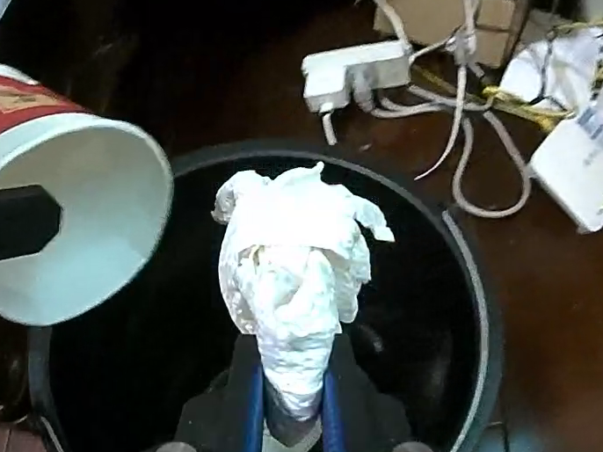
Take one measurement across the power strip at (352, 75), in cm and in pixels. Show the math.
Physical size ≈ 13.3 cm
Opposite edges: (304, 85), (408, 65)
Size in the image = √((408 - 304)² + (85 - 65)²) = 106 px
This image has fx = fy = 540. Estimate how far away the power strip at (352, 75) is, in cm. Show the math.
Depth = focal length × physical size / size in the image = 540 × 13.3 / 106 = 67.8 cm
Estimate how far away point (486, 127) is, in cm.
63.9
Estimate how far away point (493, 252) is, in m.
0.542
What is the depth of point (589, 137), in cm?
56.0
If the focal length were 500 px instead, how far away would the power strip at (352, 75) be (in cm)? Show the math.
Depth = focal length × physical size / size in the image = 500 × 13.3 / 106 = 62.7 cm
